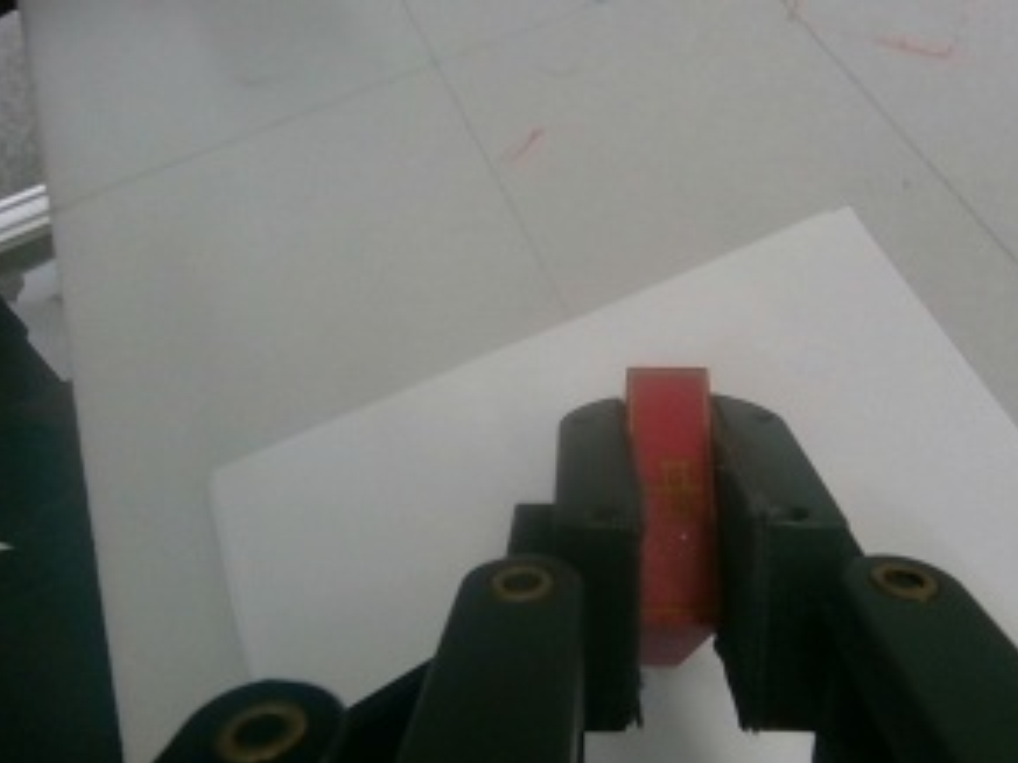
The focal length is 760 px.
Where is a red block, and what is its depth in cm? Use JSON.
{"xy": [669, 509], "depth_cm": 9.2}
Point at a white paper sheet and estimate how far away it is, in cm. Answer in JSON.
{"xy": [383, 509], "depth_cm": 14.9}
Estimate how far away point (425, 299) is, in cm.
17.1
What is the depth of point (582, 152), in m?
0.19
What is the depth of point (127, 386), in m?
0.17
